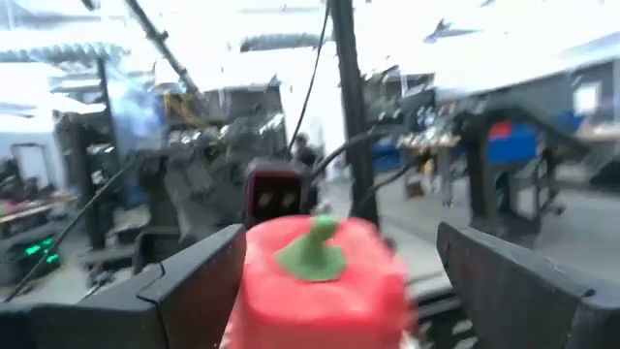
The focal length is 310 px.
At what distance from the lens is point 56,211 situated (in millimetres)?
4583

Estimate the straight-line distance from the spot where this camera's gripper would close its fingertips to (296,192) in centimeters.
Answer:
13.7

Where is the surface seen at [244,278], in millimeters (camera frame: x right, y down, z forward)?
(-22, 33, 103)

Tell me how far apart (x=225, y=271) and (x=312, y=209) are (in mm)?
166

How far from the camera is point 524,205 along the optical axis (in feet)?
10.593

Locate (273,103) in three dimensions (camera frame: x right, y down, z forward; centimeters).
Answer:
(-62.3, -119.2, 503.0)

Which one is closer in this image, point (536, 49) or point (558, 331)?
point (558, 331)

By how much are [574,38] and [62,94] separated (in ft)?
22.948

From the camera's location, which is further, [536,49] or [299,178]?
[536,49]

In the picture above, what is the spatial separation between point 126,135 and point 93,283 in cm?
46.8

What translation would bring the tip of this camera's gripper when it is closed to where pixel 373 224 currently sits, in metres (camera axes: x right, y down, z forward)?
(0.100, 0.065, 0.457)

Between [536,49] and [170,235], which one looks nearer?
[170,235]

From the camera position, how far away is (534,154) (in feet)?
8.563

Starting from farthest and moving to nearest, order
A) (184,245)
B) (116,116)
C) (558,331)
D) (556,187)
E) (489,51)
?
(489,51) > (556,187) > (116,116) > (184,245) > (558,331)

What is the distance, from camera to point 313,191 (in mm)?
249

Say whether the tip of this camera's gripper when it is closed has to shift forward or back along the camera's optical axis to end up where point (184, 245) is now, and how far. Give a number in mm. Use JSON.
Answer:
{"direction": "forward", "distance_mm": 87}

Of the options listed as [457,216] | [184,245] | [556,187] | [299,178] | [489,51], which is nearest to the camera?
[184,245]

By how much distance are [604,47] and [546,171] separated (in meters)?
1.918

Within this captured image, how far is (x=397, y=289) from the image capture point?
100 millimetres

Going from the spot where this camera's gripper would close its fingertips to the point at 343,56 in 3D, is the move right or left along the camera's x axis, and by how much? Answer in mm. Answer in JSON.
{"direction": "right", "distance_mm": 45}

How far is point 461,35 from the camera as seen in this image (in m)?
4.741

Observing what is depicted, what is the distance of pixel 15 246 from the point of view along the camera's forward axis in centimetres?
367.3

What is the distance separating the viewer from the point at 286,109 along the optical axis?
513.2cm

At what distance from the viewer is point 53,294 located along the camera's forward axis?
3.231 m

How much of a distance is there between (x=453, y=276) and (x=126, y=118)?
3.516ft

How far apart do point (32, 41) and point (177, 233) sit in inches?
203.94

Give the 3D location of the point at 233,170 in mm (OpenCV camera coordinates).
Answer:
(-75, -7, 298)
